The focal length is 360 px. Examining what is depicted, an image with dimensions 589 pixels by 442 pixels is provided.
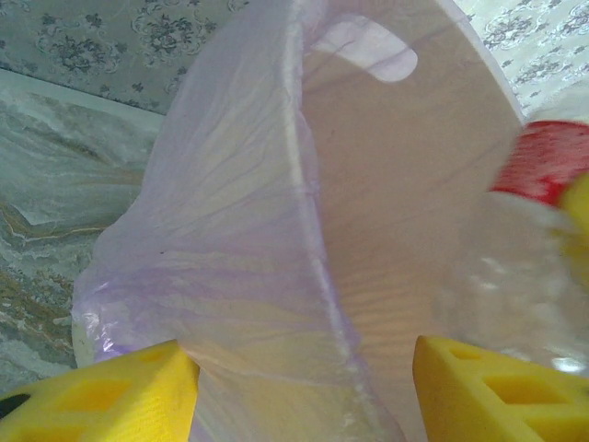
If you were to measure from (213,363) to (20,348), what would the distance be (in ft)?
0.85

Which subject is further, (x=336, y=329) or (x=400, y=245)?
(x=400, y=245)

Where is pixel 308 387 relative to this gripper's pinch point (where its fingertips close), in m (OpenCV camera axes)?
(0.001, 0.001, -0.016)

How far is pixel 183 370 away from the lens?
83 mm

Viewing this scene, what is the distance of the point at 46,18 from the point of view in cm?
29.2

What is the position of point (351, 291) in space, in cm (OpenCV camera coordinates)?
(4.8, 6.4, 33.0)

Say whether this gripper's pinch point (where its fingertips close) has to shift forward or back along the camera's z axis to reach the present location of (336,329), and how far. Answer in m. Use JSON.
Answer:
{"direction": "back", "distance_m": 0.022}

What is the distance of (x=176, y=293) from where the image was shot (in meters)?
0.10

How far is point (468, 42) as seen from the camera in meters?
0.21

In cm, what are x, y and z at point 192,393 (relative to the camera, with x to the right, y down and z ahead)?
(-2.6, 4.2, 8.8)

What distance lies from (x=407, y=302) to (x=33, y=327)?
0.974 feet

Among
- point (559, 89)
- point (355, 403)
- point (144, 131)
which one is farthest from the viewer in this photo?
point (559, 89)

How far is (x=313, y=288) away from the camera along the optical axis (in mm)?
76

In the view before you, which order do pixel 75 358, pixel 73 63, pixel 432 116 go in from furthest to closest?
1. pixel 73 63
2. pixel 75 358
3. pixel 432 116

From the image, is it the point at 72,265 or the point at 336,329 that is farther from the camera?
the point at 72,265

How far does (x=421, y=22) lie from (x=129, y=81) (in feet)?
0.99

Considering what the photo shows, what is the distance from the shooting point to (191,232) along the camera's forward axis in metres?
0.10

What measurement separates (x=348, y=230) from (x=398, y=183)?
0.211 ft

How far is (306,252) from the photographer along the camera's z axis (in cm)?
7.7

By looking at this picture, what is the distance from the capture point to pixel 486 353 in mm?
78

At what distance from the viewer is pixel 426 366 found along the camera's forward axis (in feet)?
0.28

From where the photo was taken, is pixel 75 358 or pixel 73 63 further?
pixel 73 63

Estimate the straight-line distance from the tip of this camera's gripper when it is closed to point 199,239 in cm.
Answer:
4.1

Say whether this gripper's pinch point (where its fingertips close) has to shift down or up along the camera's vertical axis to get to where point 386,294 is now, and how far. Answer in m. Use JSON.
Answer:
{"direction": "down", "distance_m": 0.028}

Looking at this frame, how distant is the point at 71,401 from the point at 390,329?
275mm

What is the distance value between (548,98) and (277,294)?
2.057 ft

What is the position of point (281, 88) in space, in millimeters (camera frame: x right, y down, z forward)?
(-4, -33, 90)
